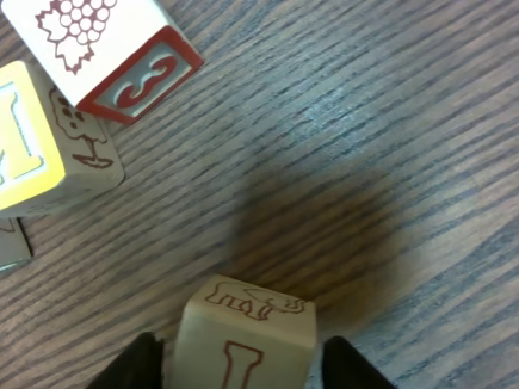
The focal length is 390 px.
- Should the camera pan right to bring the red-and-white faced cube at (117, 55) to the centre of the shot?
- no
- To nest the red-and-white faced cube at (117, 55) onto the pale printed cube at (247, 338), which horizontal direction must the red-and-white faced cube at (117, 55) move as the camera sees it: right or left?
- right
